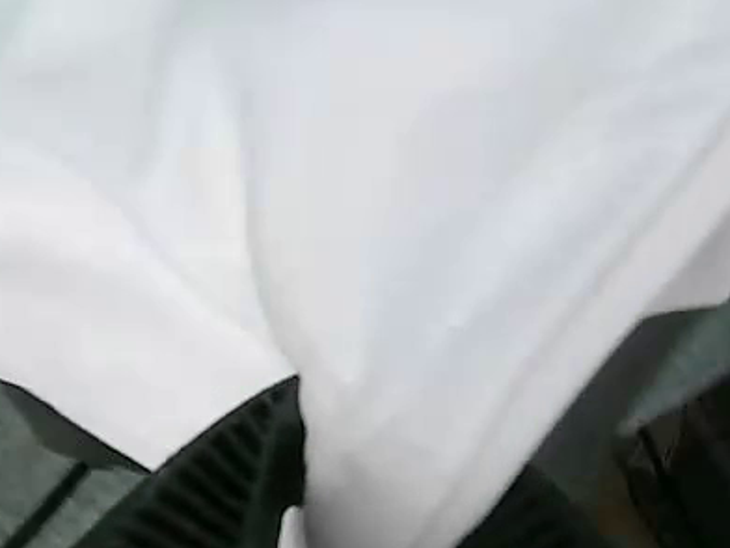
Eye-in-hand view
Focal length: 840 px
- closest between pixel (511,539) and pixel (56,30): pixel (511,539)
- depth of pixel (114,204): 19 centimetres
- distance pixel (166,215) to pixel (170,60): 3 centimetres
- depth at pixel (170,60): 19 centimetres
